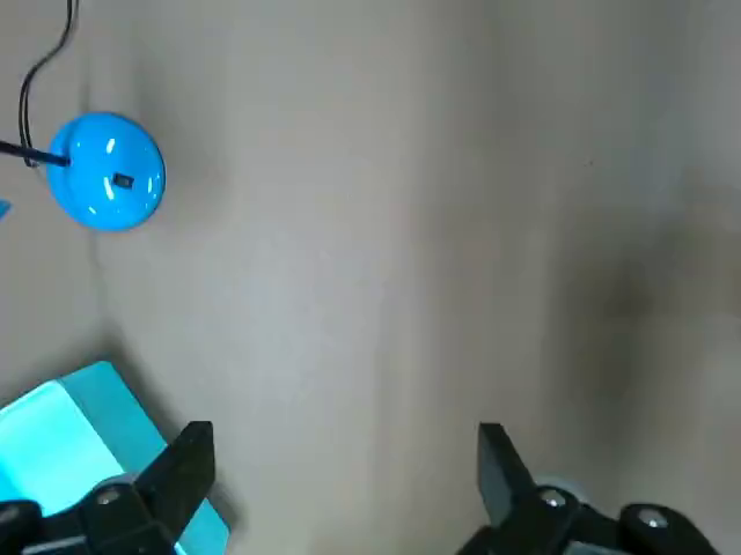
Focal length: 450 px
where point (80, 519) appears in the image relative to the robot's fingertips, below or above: below
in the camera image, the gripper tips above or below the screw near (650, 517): above
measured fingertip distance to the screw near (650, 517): 0.093 meters
